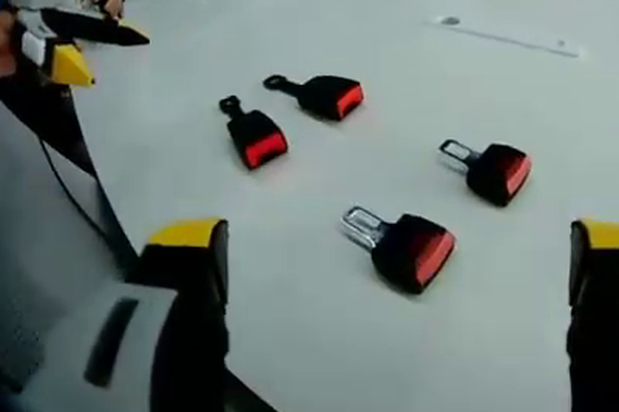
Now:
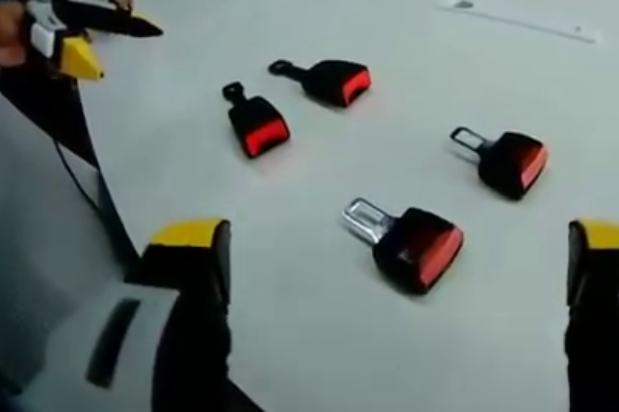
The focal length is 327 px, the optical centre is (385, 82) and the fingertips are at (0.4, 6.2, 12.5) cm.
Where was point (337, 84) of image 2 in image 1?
[331, 98]
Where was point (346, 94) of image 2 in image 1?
[340, 109]
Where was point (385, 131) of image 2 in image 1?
[377, 144]
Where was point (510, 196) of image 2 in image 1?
[497, 203]
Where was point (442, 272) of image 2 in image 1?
[435, 273]
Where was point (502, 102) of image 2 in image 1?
[489, 114]
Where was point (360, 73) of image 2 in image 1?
[353, 88]
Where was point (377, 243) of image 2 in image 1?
[375, 247]
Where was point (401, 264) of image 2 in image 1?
[398, 266]
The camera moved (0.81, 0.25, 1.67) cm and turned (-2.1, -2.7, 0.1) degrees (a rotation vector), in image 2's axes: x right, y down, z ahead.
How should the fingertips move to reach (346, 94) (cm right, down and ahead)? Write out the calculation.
Match in image 1: (340, 109)
Lens distortion: too large to triangulate
Depth by eye ≈ 34.9 cm
Right of the camera = (x − centre x) × depth / focal length = (346 − 385) × 34.9 / 327 = -4.2 cm
Down from the camera = (y − centre y) × depth / focal length = (94 − 82) × 34.9 / 327 = 1.3 cm
From the fingertips = (right, down, depth) − fingertips = (-4.2, 1.3, 34.9) − (0.4, 6.2, 12.5) = (-4.6, -4.9, 22.4) cm
Between the fingers? no
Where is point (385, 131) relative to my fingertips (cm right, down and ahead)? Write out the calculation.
Match in image 1: (377, 144)
Lens distortion: small
Corrected for the turn = (377, 144) rotated by (2.1, 2.7, -0.1) degrees = (393, 132)
Parallax in x = 393 − 385 = 8 px, too small to triangulate
Depth by eye ≈ 32.1 cm
Right of the camera = (x − centre x) × depth / focal length = (385 − 385) × 32.1 / 327 = 0.0 cm
Down from the camera = (y − centre y) × depth / focal length = (131 − 82) × 32.1 / 327 = 4.8 cm
From the fingertips = (right, down, depth) − fingertips = (0.0, 4.8, 32.1) − (0.4, 6.2, 12.5) = (-0.4, -1.4, 19.6) cm
Between the fingers? no
